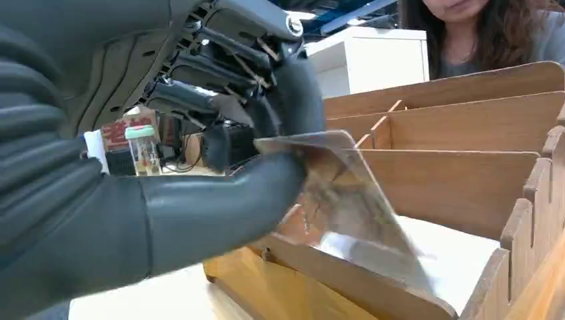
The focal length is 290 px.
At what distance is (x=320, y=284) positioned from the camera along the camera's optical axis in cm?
11.9

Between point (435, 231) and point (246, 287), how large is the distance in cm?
11.6

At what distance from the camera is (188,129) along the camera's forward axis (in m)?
1.023

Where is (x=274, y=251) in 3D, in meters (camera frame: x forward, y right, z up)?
(0.143, -0.006, -0.045)

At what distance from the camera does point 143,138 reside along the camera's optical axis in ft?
2.594

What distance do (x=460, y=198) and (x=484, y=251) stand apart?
0.087 feet

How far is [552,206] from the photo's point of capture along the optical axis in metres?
0.115

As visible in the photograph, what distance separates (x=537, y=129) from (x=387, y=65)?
340 mm

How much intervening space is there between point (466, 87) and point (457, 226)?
3.85 inches

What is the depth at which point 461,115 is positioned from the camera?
166 mm

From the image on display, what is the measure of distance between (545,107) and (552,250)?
0.223ft

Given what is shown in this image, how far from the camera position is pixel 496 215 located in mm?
121

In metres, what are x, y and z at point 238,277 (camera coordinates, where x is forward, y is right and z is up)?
(0.187, -0.032, -0.076)

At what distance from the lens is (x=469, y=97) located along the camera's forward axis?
182mm

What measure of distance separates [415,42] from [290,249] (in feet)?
1.581

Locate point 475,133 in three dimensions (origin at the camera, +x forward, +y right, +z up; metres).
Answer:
(0.163, 0.108, 0.016)

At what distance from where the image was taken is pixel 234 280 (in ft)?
0.636

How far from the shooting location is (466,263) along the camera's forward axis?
0.363 feet
